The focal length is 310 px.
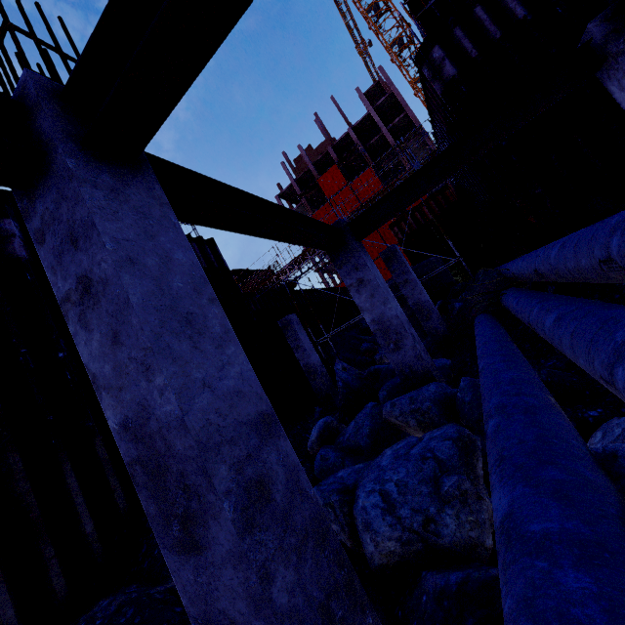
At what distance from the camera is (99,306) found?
1.72 m

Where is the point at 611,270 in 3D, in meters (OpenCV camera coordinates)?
(2.60, -0.36, 2.72)

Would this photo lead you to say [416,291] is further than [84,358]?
Yes

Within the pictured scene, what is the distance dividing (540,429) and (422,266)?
48.9ft

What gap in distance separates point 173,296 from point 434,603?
281cm

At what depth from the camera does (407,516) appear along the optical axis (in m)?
2.84

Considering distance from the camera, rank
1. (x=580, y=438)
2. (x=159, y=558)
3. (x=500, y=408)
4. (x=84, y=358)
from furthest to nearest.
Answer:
(x=159, y=558), (x=500, y=408), (x=580, y=438), (x=84, y=358)

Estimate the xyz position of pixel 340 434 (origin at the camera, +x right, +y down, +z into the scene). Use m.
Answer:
(0.54, 2.35, 6.03)

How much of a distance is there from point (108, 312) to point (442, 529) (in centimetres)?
309

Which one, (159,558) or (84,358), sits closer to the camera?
(84,358)

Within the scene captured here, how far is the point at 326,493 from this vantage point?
346 cm

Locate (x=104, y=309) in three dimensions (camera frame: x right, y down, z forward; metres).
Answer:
(-1.13, -0.02, 1.70)

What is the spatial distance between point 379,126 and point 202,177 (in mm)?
51798

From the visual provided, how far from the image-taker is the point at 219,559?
1479 mm

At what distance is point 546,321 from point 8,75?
5723mm

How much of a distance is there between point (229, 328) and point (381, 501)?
226 centimetres

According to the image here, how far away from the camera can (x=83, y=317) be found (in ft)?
5.90

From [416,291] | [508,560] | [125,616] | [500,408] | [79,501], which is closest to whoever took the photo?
[508,560]

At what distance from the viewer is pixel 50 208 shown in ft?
6.06

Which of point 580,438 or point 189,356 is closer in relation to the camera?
point 189,356

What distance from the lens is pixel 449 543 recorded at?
2.67 metres

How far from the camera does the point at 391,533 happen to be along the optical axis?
2.78 meters

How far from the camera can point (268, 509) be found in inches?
63.2
